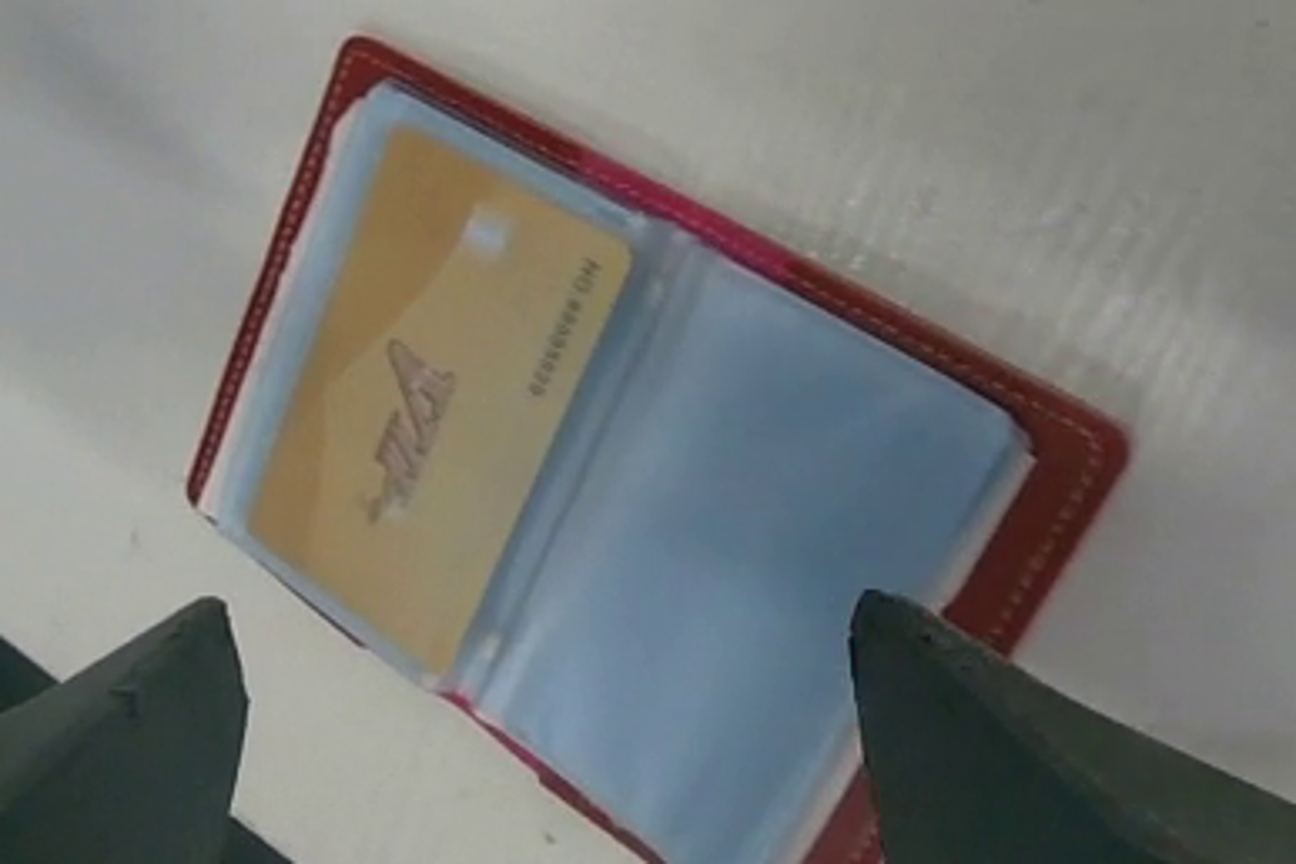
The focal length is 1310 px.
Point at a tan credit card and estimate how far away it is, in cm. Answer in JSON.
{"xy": [473, 296], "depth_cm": 22.6}
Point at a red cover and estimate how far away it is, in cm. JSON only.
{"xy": [1076, 447], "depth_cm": 19.1}
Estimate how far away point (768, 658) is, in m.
0.206
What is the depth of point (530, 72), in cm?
23.1
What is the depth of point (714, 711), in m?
0.211
